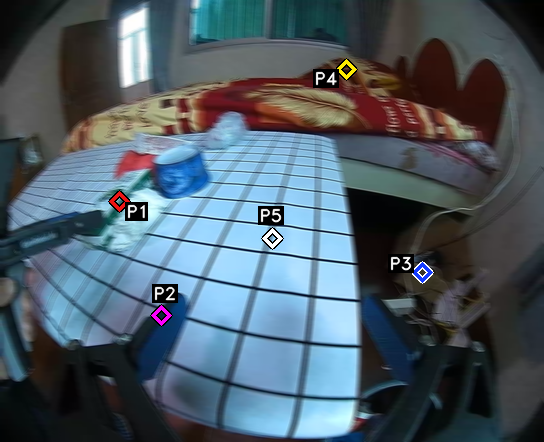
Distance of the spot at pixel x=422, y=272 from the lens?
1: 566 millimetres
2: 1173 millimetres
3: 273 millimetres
1: 566 millimetres
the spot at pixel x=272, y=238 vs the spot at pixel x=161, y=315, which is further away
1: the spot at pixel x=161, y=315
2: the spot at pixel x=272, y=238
2: the spot at pixel x=272, y=238
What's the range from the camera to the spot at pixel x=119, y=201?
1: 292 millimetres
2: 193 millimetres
2: 193 millimetres
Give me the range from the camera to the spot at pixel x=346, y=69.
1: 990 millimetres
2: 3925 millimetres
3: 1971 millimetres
1: 990 millimetres
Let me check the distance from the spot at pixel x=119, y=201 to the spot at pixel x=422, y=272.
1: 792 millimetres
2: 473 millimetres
1: 792 millimetres
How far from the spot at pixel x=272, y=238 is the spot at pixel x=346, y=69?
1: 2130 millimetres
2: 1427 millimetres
2: 1427 millimetres
